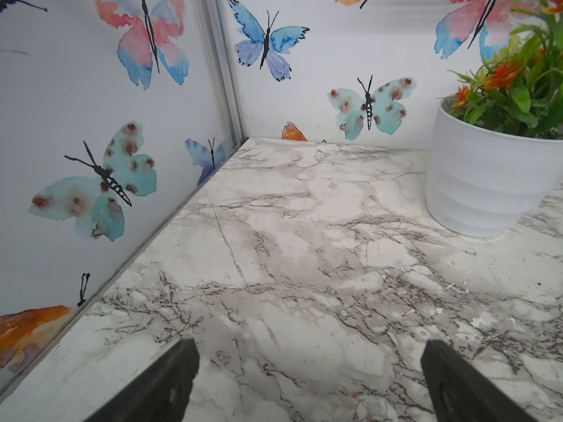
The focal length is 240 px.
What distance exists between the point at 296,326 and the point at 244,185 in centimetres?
22.3

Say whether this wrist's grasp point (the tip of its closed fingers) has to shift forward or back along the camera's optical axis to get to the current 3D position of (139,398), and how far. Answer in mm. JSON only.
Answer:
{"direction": "back", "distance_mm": 24}

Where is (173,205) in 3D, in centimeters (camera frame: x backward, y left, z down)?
(-42.2, 17.9, -0.8)

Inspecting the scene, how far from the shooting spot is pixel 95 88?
29.6 centimetres

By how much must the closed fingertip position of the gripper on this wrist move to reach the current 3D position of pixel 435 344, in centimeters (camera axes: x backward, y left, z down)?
(1.5, -4.5, -0.7)

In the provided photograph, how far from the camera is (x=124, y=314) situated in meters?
0.229

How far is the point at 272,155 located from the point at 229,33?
0.222m

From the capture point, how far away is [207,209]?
13.10 inches

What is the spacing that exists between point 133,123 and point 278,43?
271mm

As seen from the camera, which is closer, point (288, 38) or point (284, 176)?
point (284, 176)

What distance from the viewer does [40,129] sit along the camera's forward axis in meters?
0.258

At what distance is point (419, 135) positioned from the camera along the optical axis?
0.422m

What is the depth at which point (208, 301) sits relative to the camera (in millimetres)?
228

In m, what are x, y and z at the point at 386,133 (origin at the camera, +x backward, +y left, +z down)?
(-0.442, -0.205, -0.142)

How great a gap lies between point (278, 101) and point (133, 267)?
0.375 m

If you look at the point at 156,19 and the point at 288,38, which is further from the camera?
the point at 288,38

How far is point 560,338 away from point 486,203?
0.115m

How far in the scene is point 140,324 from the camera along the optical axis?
22.0 centimetres

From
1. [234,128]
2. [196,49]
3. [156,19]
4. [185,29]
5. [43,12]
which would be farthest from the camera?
[234,128]

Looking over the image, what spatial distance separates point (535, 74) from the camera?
0.535ft

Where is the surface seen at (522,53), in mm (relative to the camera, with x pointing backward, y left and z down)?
(-170, -192, -118)

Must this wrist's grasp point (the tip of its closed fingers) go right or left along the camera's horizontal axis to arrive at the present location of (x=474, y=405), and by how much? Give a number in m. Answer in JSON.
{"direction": "right", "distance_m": 0.041}

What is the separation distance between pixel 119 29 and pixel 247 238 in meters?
0.281

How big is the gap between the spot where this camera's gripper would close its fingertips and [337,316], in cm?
11.9

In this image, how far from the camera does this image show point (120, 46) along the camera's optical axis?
315 mm

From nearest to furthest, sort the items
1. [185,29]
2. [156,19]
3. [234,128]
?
[156,19] < [185,29] < [234,128]

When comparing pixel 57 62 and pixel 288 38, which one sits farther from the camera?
pixel 288 38
